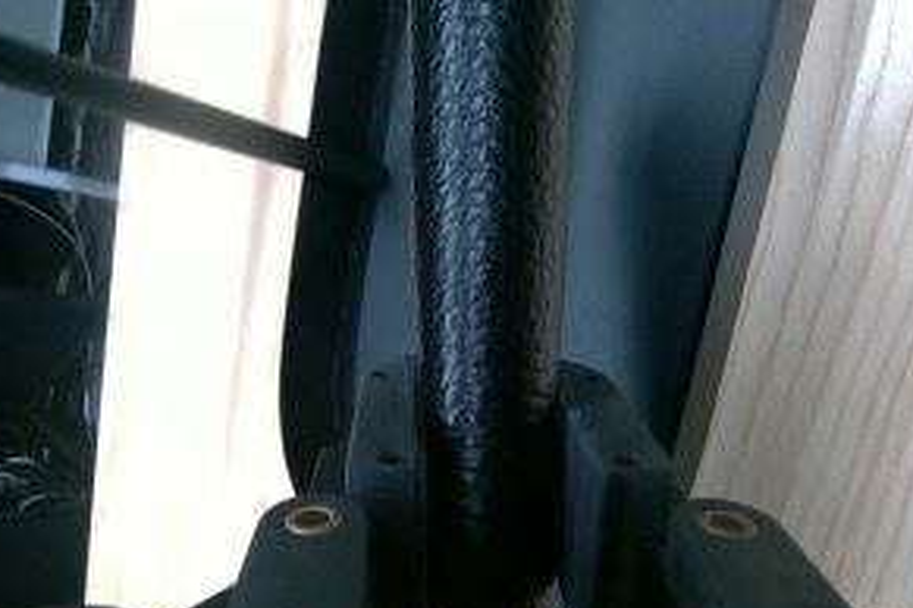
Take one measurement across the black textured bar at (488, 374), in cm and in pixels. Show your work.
True size: about 1.8 cm
Edge pixels: (421, 374), (556, 374)
Apparent size = 556 - 421 = 135 px
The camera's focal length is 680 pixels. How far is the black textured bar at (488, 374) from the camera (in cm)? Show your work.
Depth = focal length * true size / apparent size = 680 * 1.8 / 135 = 9.1 cm
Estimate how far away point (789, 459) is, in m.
0.18
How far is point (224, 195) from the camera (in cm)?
34.2
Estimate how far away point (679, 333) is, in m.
0.20
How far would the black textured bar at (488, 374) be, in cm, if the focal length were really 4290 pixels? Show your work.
Depth = focal length * true size / apparent size = 4290 * 1.8 / 135 = 57.2 cm
